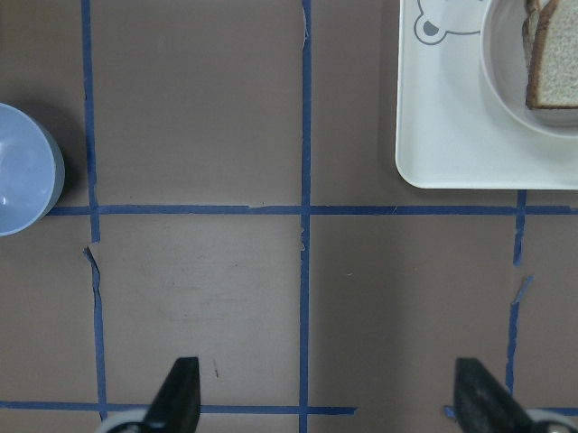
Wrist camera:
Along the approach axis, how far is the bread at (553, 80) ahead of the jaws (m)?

0.283

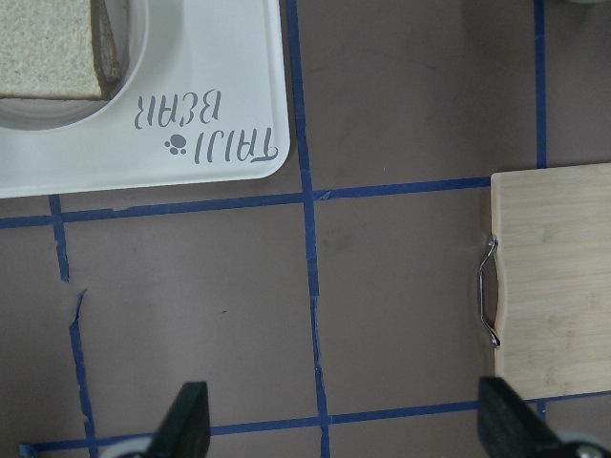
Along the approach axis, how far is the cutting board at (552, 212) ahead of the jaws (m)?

0.285

